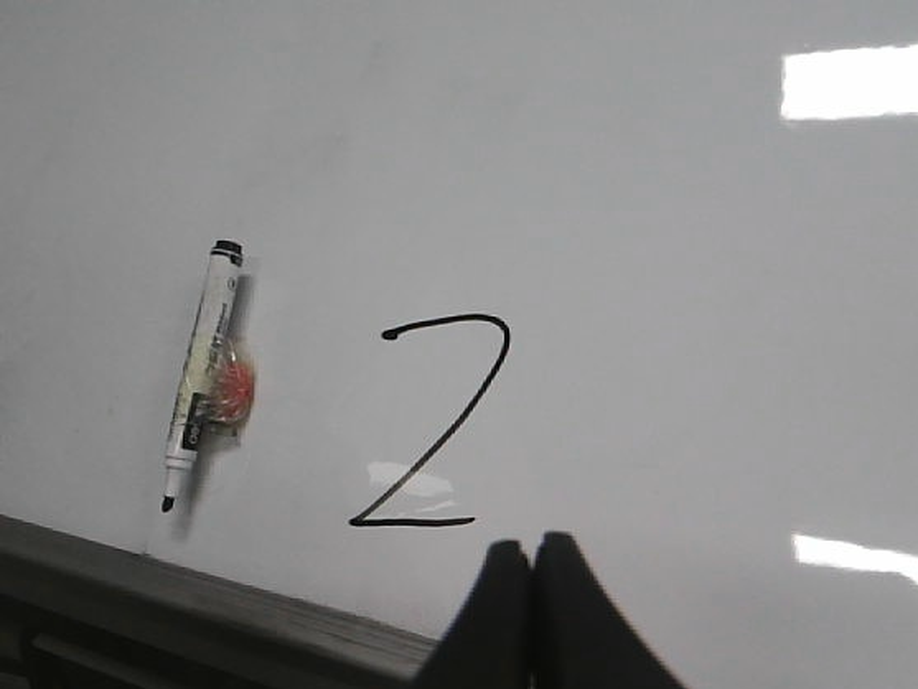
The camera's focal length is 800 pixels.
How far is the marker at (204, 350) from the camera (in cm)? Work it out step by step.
Real span: about 14.0 cm
Opposite edges: (166, 512), (231, 241)
Span in the image = sqrt((231 - 166)^2 + (512 - 241)^2) = 279 px
Depth = focal length * real span / span in the image = 800 * 14.0 / 279 = 40.1 cm
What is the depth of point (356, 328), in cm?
40.3
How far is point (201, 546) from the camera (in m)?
0.41
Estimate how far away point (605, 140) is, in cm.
37.6
